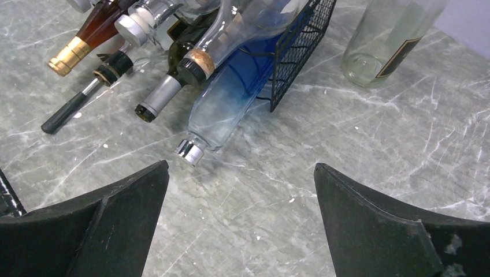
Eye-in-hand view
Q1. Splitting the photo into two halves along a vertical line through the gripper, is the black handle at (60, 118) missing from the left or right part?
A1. right

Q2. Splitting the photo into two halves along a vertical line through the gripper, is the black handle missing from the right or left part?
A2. right

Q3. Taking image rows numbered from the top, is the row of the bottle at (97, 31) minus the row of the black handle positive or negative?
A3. negative

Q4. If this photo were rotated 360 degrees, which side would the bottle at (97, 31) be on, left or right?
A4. left

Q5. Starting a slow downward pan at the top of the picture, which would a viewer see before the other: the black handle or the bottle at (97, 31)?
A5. the bottle

